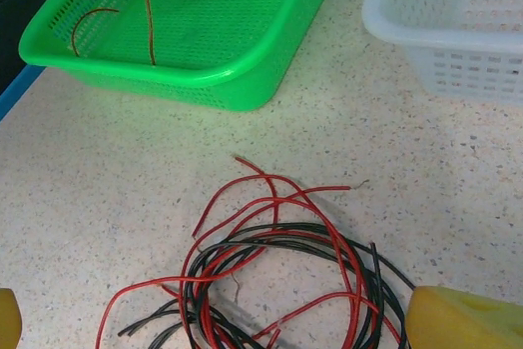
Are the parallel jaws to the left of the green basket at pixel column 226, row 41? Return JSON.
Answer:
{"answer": true}
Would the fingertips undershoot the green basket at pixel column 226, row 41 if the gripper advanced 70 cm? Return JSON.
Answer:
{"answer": false}
